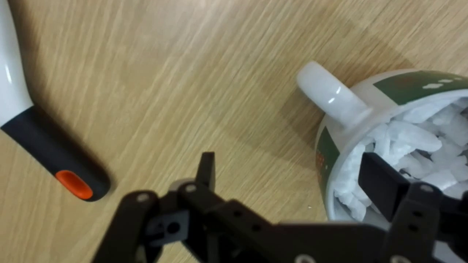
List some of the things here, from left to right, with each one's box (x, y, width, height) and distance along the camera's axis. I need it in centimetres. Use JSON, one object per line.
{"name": "white ceramic mug", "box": [297, 62, 171, 164], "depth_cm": 14.0}
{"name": "white plastic chunk", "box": [337, 193, 19, 13], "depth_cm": 18.2}
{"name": "white plastic chunk", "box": [348, 199, 18, 23], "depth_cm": 18.5}
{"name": "white plastic chunk", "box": [374, 132, 16, 28], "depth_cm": 17.3}
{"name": "white plastic chunk", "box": [388, 121, 54, 31], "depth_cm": 16.6}
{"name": "white plastic chunk", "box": [403, 99, 50, 24], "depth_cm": 16.4}
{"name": "white plastic chunk", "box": [403, 155, 24, 24], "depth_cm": 18.1}
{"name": "white plastic chunk", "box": [411, 151, 24, 23], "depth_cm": 18.0}
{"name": "white plastic chunk", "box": [422, 169, 36, 22], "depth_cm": 16.8}
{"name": "white plastic chunk", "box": [431, 105, 32, 21], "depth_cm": 17.0}

